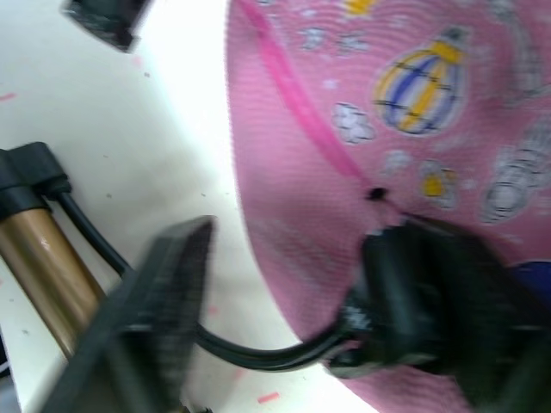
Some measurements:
Q1. Determine whether the point at x=337, y=100 is positioned at a distance of less than 15 cm from the camera.
1. Yes 2. No
A1. 1

Q2. From where this photo was taken, how far away is the point at x=175, y=208?
1. 64.5 cm 2. 18.9 cm 3. 34.9 cm
A2. 2

Q3. i need the depth for the point at x=323, y=102
1. 15.3 cm 2. 9.6 cm
A3. 2

Q4. At what distance from the camera does the point at x=511, y=138 appear?
1. 44.3 cm 2. 25.5 cm 3. 8.5 cm 4. 14.7 cm
A4. 3

Q5. how far away is the point at x=512, y=89 from the camera in this shot
1. 16.8 cm 2. 8.1 cm 3. 35.0 cm
A5. 2

Q6. Please tell me the depth of the point at x=295, y=128 as seen from the camera.
1. 20.1 cm 2. 39.7 cm 3. 10.2 cm 4. 78.3 cm
A6. 3

Q7. How far off is the point at x=329, y=158 from whoever took this picture?
1. 10.1 cm 2. 19.1 cm
A7. 1

